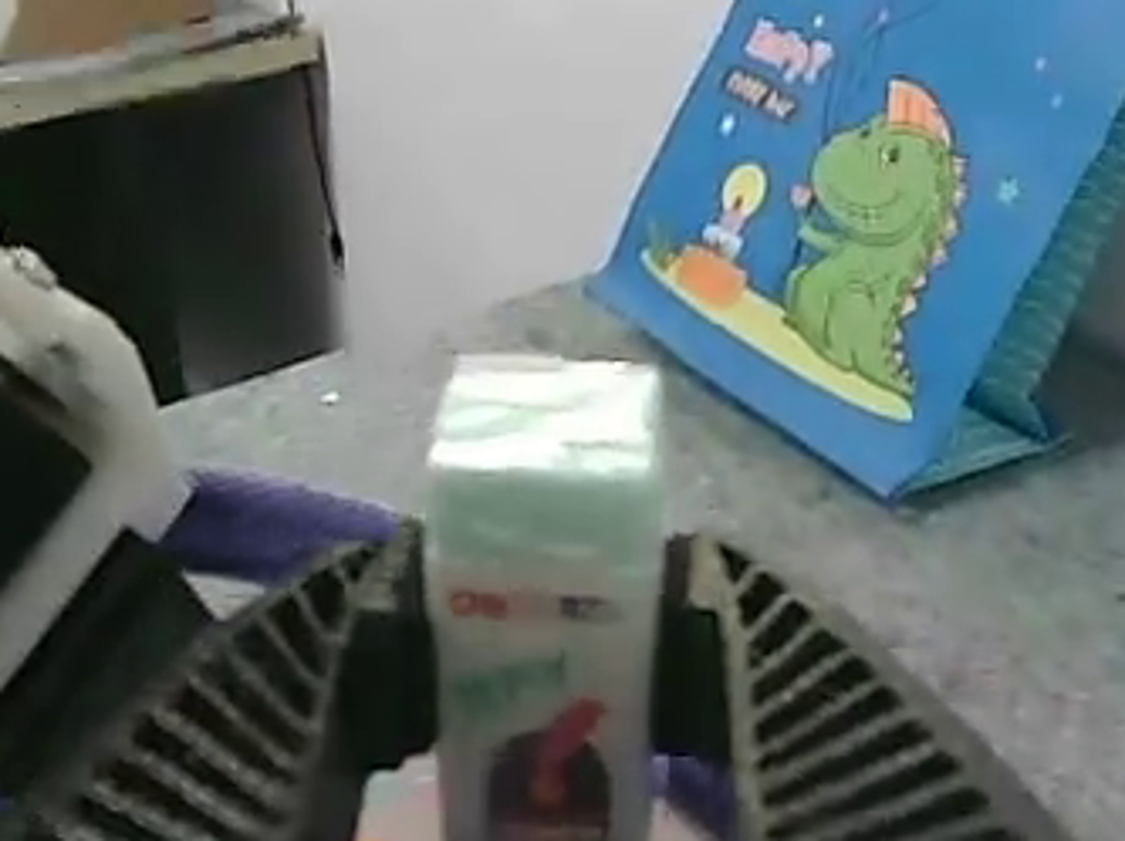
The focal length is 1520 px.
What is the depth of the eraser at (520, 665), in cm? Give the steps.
Actual size ~ 1.7 cm
Endpoints: (437, 665), (653, 665)
Size in the image = 653 - 437 = 216 px
Distance = focal length * actual size / size in the image = 1520 * 1.7 / 216 = 12.0 cm
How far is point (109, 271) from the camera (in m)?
1.28
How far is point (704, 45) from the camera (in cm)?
76.1
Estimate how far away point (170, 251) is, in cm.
129.4
